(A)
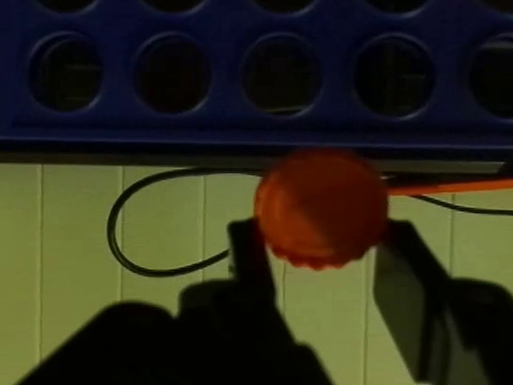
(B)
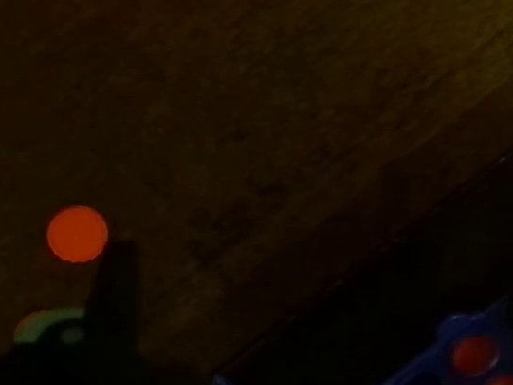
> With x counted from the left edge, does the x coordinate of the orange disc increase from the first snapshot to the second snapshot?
no
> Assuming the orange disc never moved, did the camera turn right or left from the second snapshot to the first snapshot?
left
